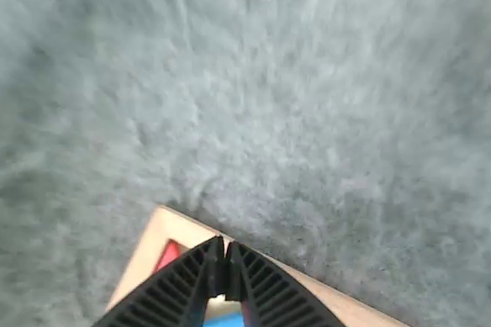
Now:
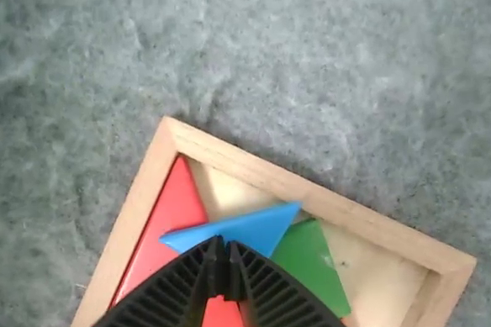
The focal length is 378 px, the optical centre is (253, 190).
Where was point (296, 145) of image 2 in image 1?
[273, 233]
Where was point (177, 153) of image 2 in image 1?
[169, 238]
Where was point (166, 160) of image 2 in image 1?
[159, 246]
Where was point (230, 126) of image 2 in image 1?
[217, 214]
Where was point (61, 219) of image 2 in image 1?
[63, 291]
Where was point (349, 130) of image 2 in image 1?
[320, 222]
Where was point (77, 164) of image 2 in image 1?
[79, 242]
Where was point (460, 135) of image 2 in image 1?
[414, 229]
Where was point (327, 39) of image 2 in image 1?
[302, 143]
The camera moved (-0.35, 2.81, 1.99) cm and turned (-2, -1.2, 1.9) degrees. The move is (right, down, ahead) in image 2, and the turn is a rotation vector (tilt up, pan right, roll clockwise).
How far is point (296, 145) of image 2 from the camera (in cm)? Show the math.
In image 1: (273, 233)
Lens distortion: small
With the camera's turn undone = (273, 233) rotated by (2, 1.2, -1.9) degrees = (282, 219)
Shift in y = 219 − 145 = 74 px
Pixels from centre = 219 − 190 = 29 px
Depth = (focal length × move down − pixels from centre × move ahead) / shift = (378 × 2.81 − 29 × 1.99) / 74 = (1062.18 − 57.71) / 74 = 1004.47 / 74 = 13.6 cm
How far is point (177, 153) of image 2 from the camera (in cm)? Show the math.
In image 1: (169, 238)
Lens distortion: small
With the camera's turn undone = (169, 238) rotated by (2, 1.2, -1.9) degrees = (179, 227)
Shift in y = 227 − 153 = 74 px
Pixels from centre = 227 − 190 = 37 px
Depth = (focal length × move down − pixels from centre × move ahead) / shift = (378 × 2.81 − 37 × 1.99) / 74 = (1062.18 − 73.63) / 74 = 988.55 / 74 = 13.4 cm
